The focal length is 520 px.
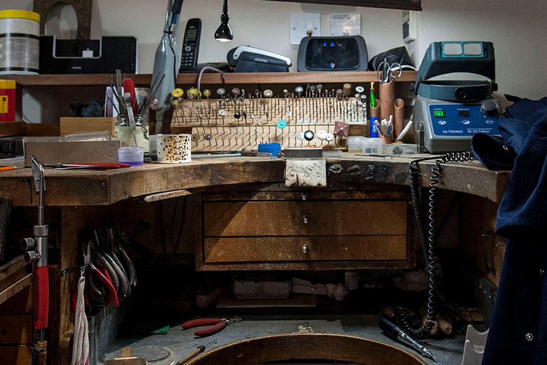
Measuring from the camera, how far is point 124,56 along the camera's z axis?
244 centimetres

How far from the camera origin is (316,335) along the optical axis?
1.77 m

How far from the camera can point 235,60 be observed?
2374 mm

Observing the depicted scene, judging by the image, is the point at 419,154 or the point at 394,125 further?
the point at 394,125

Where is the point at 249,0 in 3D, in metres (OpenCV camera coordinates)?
(-0.12, -0.90, 2.56)

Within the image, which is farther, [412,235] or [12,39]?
[12,39]

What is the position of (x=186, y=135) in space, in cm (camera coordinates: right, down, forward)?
(-29, -16, 176)

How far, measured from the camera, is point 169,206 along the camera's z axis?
8.28 feet

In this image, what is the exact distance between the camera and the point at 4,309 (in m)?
1.37

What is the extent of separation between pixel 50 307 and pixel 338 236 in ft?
2.99

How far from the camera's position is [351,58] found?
2372 mm

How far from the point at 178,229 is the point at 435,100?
131 centimetres

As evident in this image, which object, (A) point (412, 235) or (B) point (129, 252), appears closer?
(A) point (412, 235)

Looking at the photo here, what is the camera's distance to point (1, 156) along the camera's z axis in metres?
1.98

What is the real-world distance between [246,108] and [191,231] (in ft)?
2.14

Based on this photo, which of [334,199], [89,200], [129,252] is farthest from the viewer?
[129,252]

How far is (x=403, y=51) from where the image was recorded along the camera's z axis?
238 centimetres

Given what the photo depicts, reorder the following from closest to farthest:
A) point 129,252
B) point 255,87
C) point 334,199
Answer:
point 334,199, point 129,252, point 255,87

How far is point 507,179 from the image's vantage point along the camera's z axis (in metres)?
1.26

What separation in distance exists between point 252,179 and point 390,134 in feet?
2.74

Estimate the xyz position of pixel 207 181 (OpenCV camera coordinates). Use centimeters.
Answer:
(-21, 0, 164)

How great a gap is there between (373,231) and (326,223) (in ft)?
0.54

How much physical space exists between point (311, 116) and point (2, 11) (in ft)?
4.81
